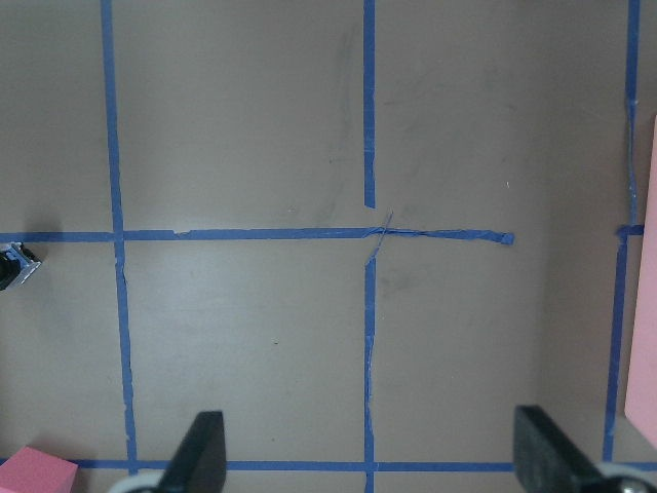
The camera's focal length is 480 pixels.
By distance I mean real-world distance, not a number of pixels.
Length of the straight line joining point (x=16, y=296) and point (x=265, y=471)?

30.5 centimetres

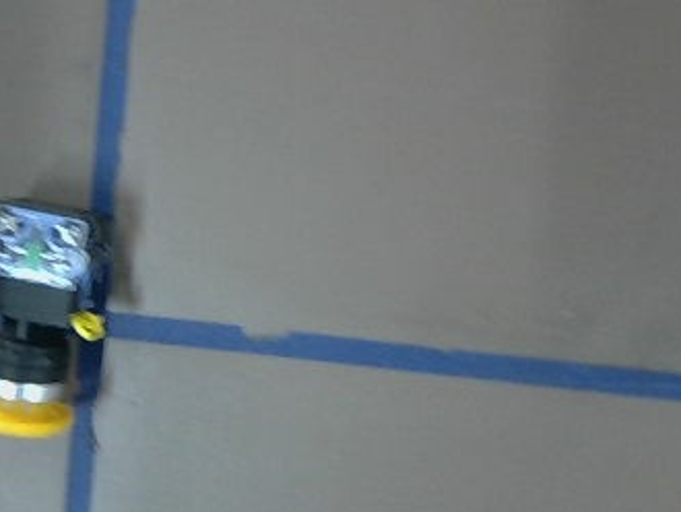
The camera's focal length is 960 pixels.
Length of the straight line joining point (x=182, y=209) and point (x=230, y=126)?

3.4 centimetres

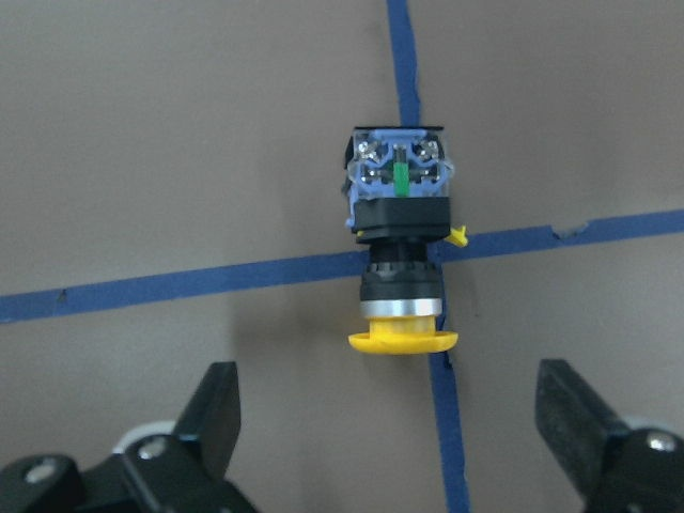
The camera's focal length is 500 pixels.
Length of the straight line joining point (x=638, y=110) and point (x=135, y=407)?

23.9 centimetres

